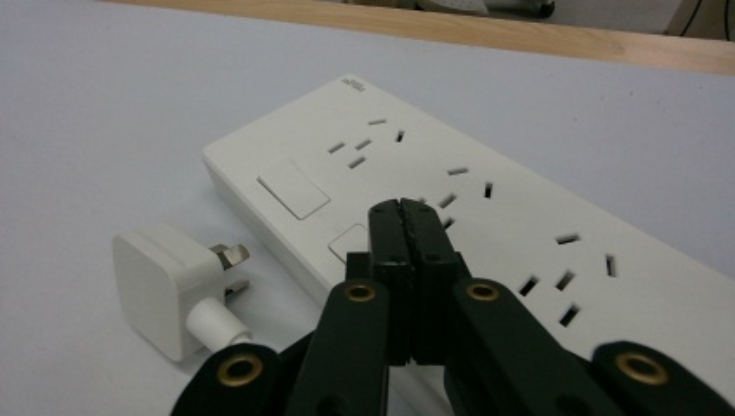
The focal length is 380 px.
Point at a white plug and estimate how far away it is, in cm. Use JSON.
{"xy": [169, 271], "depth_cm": 10.3}
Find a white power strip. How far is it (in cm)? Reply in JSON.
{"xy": [347, 151], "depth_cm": 15.2}
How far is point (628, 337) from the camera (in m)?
0.098
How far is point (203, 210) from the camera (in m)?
0.167
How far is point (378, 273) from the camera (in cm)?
7.6
